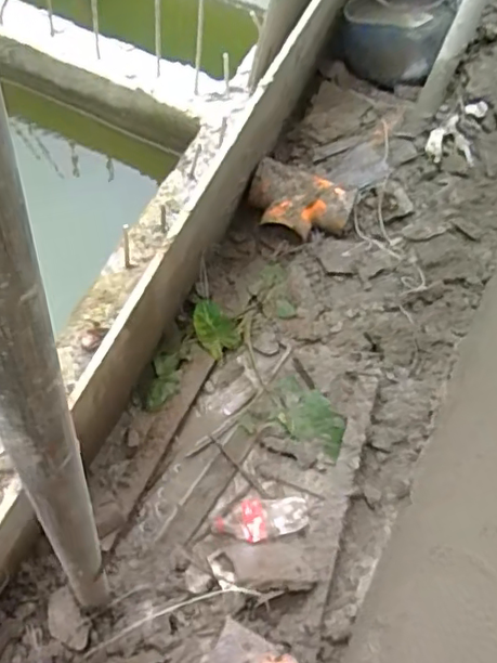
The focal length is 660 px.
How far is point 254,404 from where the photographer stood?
142.7 cm

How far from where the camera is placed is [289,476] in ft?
4.458

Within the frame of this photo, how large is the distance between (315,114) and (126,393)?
2.958 feet

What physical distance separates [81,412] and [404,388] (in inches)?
28.20

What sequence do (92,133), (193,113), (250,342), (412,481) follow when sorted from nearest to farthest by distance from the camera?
(412,481), (250,342), (193,113), (92,133)

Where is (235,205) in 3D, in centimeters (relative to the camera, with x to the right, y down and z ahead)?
(-3.4, -30.1, 157.9)

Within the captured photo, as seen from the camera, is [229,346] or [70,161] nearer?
[229,346]

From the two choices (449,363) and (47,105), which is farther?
(47,105)

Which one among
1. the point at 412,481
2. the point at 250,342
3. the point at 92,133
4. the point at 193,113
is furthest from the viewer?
the point at 92,133

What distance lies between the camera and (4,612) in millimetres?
1098

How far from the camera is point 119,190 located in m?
1.945

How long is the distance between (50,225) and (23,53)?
1.622 feet

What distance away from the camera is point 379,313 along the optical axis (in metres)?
1.513

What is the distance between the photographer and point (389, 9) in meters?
1.652

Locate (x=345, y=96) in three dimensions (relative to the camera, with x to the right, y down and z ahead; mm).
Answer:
(249, -610, 1747)

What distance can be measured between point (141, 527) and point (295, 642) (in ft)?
1.166

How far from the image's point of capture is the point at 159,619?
1.176m

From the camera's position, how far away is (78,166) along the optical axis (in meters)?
1.904

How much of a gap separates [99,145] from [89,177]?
0.097 m

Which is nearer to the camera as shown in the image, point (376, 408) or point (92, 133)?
point (376, 408)

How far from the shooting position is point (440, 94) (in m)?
1.704

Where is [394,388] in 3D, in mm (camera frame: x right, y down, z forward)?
(309, 122, 1437)

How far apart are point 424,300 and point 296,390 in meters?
0.377
